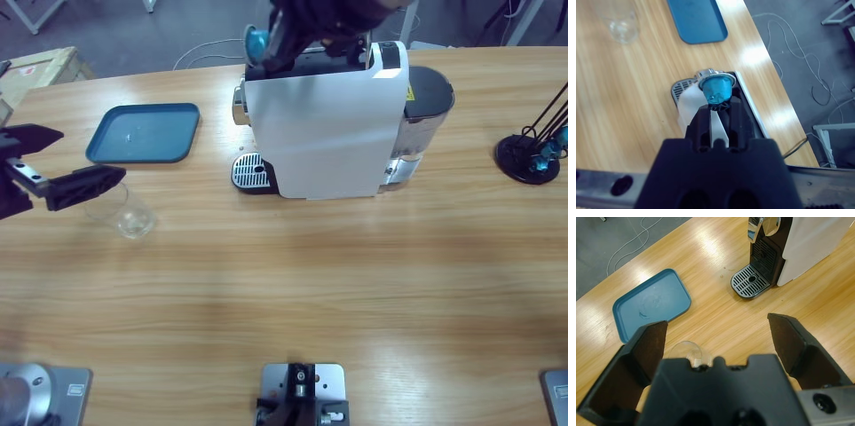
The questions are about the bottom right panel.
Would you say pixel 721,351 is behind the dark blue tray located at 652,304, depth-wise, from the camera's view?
no
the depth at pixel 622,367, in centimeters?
6.9 cm
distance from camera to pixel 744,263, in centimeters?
37.7 cm
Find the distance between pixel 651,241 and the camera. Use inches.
63.1 in
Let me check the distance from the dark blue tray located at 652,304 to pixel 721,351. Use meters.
0.262 m
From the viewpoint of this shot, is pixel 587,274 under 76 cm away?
no
